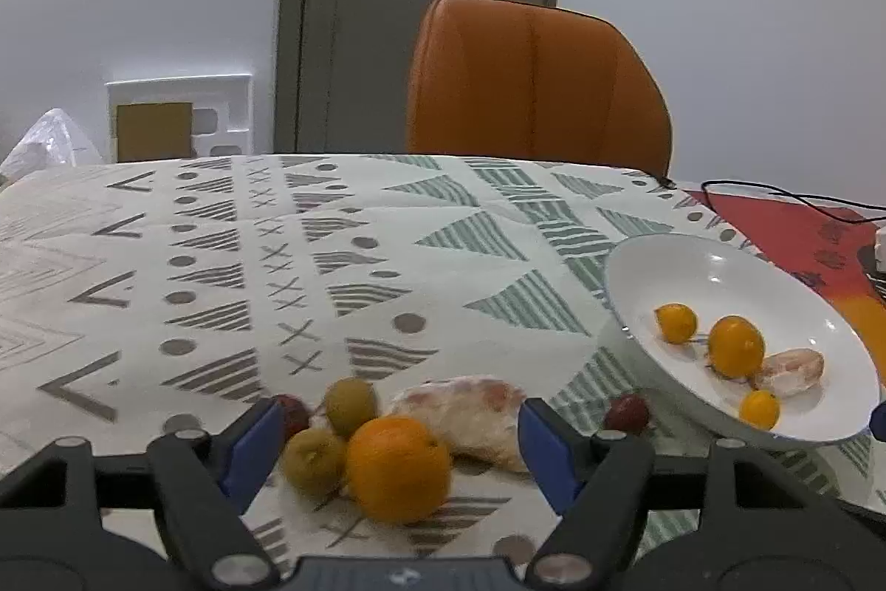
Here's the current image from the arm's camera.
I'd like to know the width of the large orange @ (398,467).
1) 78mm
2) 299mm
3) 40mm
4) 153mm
3
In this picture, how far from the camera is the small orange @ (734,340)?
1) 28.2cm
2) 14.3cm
1
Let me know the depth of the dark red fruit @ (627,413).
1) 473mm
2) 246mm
2
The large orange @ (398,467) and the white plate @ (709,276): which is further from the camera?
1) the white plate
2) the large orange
1
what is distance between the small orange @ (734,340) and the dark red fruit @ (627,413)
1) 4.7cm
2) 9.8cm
2
